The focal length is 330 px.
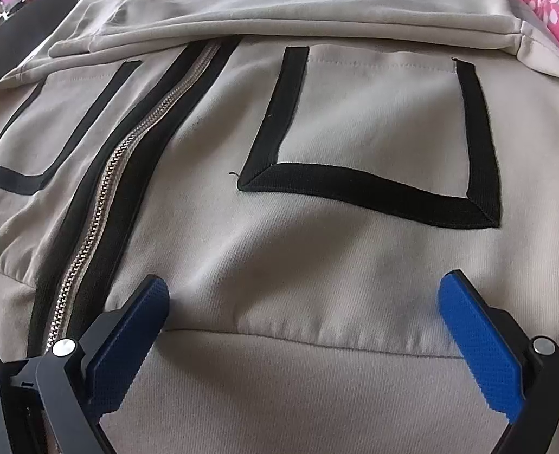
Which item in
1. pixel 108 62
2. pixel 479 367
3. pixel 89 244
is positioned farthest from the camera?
pixel 108 62

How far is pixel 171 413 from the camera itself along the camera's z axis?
0.102 metres

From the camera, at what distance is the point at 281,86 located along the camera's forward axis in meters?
0.176

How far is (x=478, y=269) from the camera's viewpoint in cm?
10.8

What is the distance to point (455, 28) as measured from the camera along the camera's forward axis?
6.48 inches

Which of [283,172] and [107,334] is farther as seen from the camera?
[283,172]

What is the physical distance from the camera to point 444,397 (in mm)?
93

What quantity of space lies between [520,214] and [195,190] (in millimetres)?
140

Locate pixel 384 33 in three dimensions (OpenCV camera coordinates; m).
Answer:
(0.066, -0.122, 0.178)

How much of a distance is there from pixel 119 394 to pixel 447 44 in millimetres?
243

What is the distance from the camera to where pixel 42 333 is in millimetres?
114

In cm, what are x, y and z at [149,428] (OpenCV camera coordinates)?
(-4.8, 7.5, 10.0)

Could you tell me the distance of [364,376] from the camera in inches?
4.01

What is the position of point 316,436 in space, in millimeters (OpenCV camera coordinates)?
(11, 69, 94)

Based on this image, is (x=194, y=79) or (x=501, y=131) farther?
(x=194, y=79)

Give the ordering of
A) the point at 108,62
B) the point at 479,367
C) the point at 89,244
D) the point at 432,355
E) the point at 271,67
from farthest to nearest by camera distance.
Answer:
the point at 108,62 > the point at 271,67 > the point at 89,244 > the point at 432,355 > the point at 479,367

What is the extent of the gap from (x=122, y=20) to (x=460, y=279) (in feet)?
1.045

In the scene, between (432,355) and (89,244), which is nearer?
(432,355)

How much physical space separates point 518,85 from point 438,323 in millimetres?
156

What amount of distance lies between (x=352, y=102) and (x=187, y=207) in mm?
97

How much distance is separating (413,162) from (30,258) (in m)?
0.188

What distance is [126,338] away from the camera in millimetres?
83

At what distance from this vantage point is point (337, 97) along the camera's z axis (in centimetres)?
16.5
